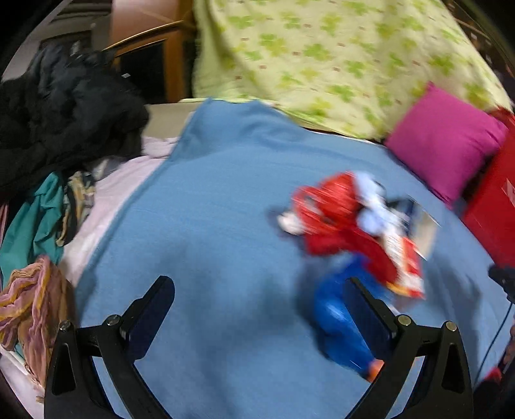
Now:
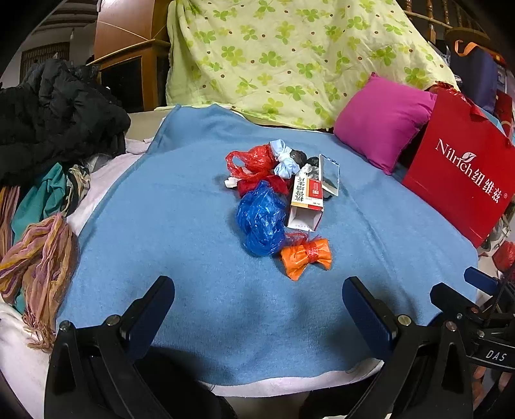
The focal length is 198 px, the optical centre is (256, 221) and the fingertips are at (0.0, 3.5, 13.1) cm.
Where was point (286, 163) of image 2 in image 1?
[378, 214]
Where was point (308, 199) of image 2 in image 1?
[406, 276]
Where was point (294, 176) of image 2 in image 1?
[383, 231]
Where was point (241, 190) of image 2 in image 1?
[312, 246]
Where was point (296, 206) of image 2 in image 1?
[393, 290]
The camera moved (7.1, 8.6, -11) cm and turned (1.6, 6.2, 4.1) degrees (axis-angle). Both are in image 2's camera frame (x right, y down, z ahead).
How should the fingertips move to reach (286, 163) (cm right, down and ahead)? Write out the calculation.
In image 1: (378, 214)
Lens distortion: too large to triangulate
Depth ≈ 32.5 cm
Right of the camera ≈ 5.1 cm
Down from the camera ≈ -9.8 cm
Offset = (right, down, depth) − fingertips = (5.1, -9.8, 32.5) − (0.0, 3.5, 13.1) = (5.1, -13.3, 19.4) cm
Between the fingers? no
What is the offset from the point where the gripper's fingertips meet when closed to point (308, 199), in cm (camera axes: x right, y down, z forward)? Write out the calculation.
In image 1: (406, 276)
Lens distortion: too large to triangulate
Depth ≈ 28.4 cm
Right of the camera ≈ 7.6 cm
Down from the camera ≈ -3.3 cm
Offset = (right, down, depth) − fingertips = (7.6, -3.3, 28.4) − (0.0, 3.5, 13.1) = (7.6, -6.8, 15.3) cm
Between the fingers? no
